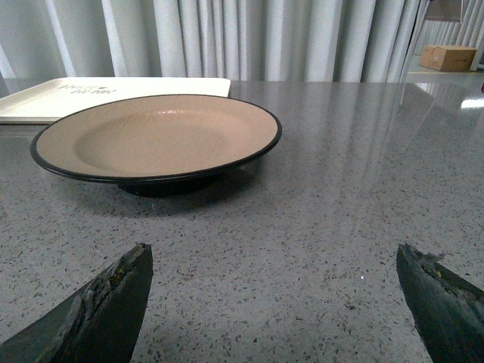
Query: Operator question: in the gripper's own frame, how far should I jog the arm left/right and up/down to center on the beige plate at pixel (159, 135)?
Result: The gripper should go 103 mm to the left and 53 mm down.
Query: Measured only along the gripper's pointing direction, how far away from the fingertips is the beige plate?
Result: Roughly 247 mm.
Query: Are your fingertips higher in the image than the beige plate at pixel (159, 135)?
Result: No.
